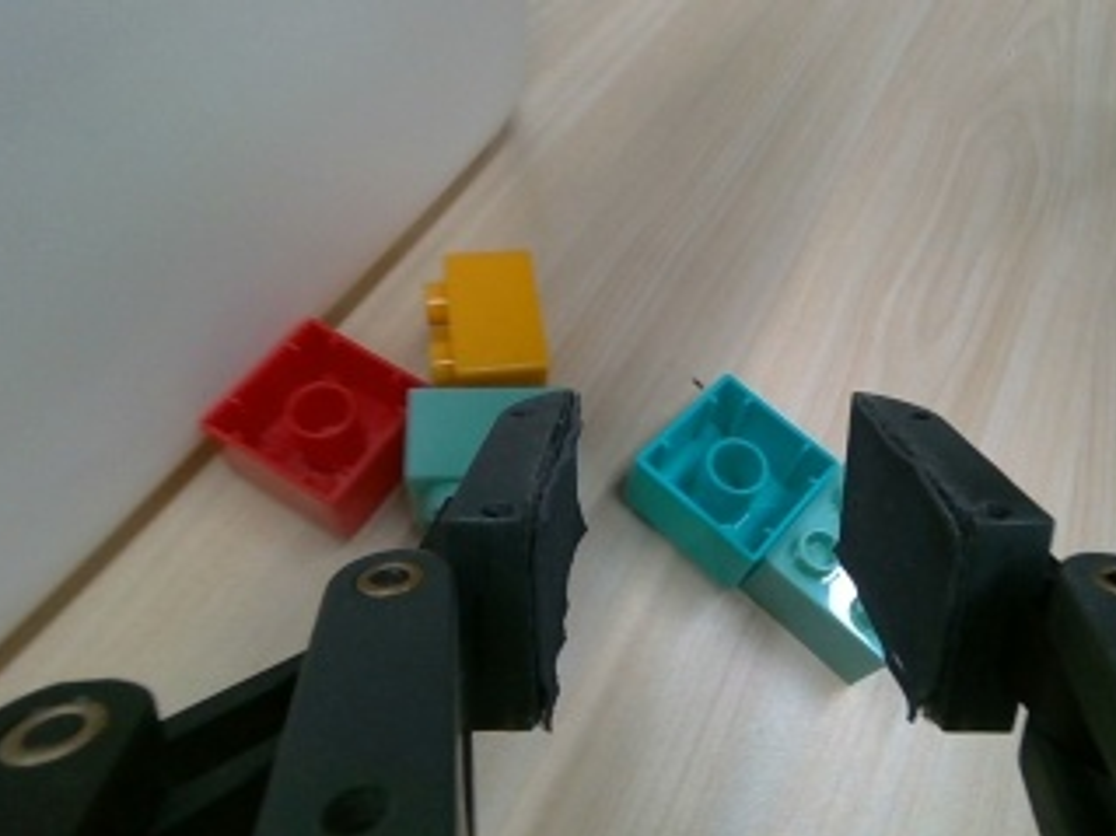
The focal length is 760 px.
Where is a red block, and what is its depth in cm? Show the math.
Location: (309, 421)
Edge pixels: (276, 490), (362, 350)
Apparent size = √((362 − 276)² + (490 − 350)²) = 164 px
Real size ≈ 3.3 cm
Distance = focal length × real size ÷ apparent size = 760 × 3.3 ÷ 164 = 15.3 cm
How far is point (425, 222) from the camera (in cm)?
20.8
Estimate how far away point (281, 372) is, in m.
0.155
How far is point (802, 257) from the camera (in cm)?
22.5
